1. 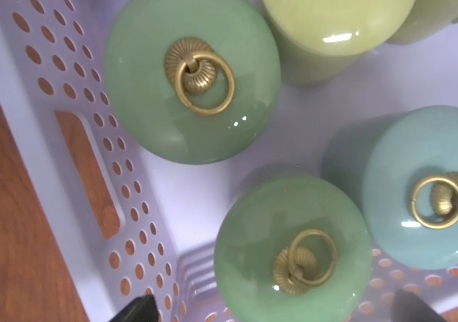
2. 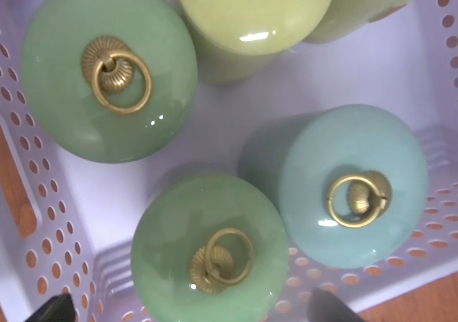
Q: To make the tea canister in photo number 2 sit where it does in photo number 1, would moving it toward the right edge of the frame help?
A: yes
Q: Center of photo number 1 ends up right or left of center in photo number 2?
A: left
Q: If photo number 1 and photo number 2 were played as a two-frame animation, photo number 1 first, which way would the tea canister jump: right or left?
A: left
